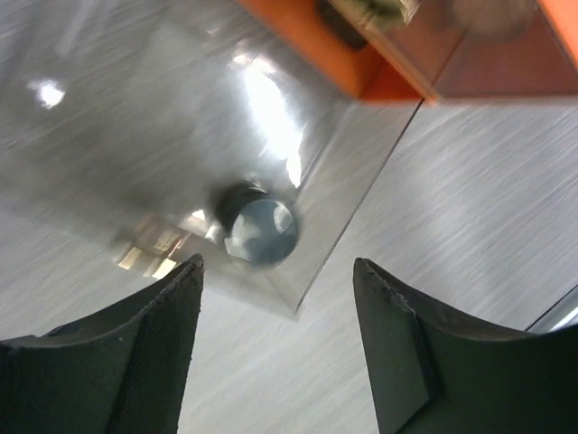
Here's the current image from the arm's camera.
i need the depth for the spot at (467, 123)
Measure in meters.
Depth: 0.289 meters.
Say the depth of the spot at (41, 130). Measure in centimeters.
It's 17.8 centimeters away.
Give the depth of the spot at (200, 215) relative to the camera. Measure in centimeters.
Roughly 22.2 centimeters.
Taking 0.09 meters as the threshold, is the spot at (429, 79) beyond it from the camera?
Yes.
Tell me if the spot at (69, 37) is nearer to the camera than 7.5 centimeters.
No.
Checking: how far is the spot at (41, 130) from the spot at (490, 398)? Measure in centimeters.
Around 21.3 centimeters, point to point.
